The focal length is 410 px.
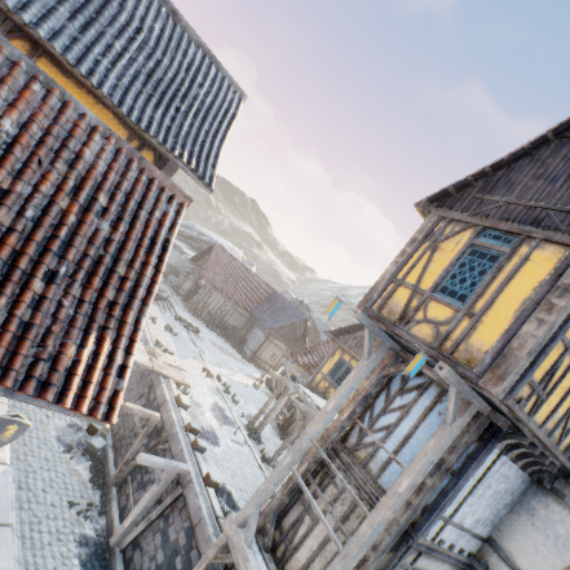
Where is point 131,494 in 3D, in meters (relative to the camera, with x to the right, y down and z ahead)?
(-5.12, 7.04, 13.82)

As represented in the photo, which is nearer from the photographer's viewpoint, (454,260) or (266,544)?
(454,260)

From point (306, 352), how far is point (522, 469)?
22913 mm

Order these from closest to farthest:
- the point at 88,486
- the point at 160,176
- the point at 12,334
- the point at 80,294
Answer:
the point at 12,334, the point at 80,294, the point at 160,176, the point at 88,486

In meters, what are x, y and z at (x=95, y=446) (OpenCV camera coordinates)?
(-7.21, 6.19, 15.85)

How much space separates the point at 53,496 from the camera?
1294 centimetres

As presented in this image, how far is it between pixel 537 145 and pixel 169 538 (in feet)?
44.9

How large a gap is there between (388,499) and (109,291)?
243 inches

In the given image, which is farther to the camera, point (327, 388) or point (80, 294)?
point (327, 388)

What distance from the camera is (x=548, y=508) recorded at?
8.53 metres

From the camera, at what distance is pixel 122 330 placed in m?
5.88

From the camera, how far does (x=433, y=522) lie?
25.7 ft

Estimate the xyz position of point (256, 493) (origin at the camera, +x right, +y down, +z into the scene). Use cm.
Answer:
(-67, 510, 996)

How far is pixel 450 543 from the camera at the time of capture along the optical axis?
843 centimetres

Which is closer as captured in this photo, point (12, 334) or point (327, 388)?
point (12, 334)

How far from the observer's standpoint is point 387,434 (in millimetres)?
9478

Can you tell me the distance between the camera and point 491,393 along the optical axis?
259 inches

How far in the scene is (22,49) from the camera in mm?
8124

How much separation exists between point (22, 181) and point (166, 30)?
7326 millimetres

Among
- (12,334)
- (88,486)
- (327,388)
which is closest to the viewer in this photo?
(12,334)

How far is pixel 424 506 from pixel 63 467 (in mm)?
12348

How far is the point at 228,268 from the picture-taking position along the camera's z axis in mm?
37825

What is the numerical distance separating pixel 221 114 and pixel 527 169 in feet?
25.9
